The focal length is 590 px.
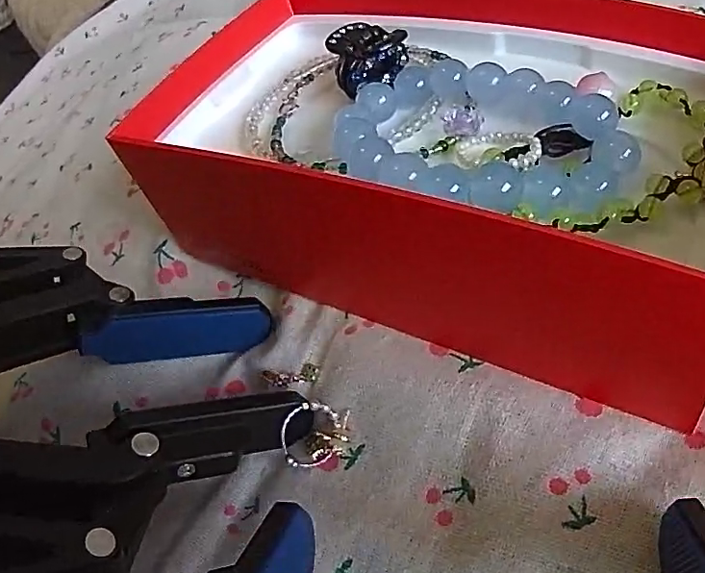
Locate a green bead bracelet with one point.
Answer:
[660,141]

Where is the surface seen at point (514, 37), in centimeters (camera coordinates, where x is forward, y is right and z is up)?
(16.2, 4.4, 7.6)

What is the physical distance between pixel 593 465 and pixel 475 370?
39 mm

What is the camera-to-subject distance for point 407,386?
14.9cm

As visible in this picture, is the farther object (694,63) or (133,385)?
(133,385)

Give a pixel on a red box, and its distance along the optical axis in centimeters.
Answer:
(486,295), 12.1 centimeters

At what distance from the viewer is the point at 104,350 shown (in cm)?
16.5

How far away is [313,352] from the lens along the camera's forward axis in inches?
6.54

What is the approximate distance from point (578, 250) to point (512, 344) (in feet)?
0.138

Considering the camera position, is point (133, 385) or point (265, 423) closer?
point (265, 423)

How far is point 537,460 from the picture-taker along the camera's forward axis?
0.125 meters

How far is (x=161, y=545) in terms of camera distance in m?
0.148

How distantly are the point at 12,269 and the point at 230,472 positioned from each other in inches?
3.72

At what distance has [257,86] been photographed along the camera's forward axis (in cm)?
19.8

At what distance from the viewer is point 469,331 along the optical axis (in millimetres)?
137

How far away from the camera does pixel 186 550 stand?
0.145m

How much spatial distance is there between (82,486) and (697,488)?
0.439 feet

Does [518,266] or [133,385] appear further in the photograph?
[133,385]

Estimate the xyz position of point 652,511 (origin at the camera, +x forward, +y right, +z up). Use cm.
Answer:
(10.7, 6.2, -4.8)

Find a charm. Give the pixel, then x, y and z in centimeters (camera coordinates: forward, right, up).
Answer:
(318, 435), at (15.2, -0.9, -3.9)

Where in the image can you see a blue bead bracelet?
[486, 141]
